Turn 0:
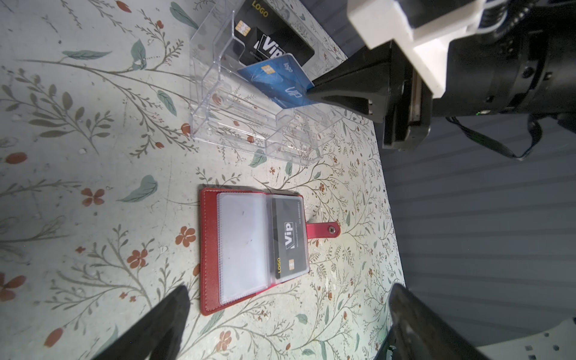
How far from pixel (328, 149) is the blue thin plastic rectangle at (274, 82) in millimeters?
242
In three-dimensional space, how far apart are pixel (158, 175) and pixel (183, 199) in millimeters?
28
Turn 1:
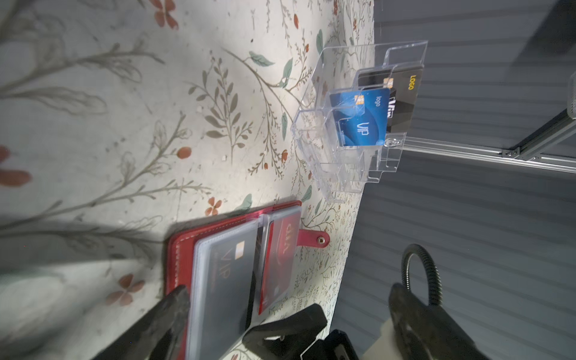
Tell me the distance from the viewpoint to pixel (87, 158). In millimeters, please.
72
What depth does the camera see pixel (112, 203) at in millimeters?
81
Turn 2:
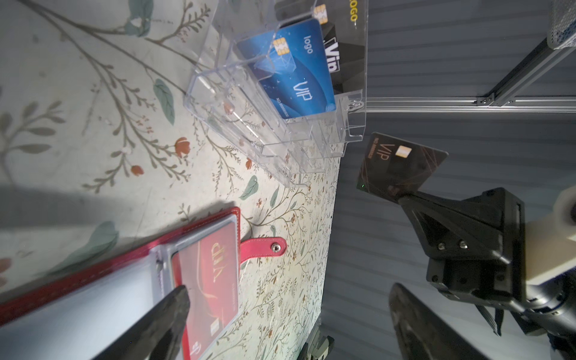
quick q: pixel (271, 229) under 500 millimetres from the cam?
yep
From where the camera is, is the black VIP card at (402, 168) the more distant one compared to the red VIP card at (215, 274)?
yep
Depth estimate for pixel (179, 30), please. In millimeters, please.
120
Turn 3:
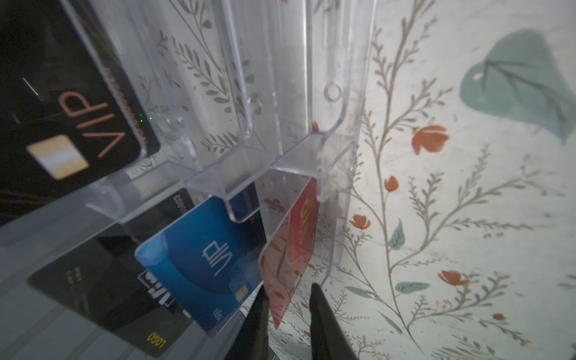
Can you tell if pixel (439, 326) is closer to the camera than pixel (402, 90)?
nope
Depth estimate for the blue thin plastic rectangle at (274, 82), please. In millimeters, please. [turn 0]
191
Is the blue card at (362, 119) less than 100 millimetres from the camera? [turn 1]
nope
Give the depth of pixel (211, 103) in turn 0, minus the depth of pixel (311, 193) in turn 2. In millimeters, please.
-213
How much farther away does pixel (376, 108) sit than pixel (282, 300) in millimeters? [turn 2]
424
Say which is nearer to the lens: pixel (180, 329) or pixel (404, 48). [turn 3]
pixel (404, 48)
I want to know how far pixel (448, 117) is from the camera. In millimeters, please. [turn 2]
683
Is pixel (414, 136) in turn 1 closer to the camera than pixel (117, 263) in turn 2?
nope
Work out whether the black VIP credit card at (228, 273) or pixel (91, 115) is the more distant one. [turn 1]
black VIP credit card at (228, 273)
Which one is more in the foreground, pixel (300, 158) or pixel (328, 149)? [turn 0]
pixel (300, 158)
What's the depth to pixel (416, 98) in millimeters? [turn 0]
140
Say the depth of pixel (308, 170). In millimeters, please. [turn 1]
256
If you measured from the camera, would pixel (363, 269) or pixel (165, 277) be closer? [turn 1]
pixel (165, 277)
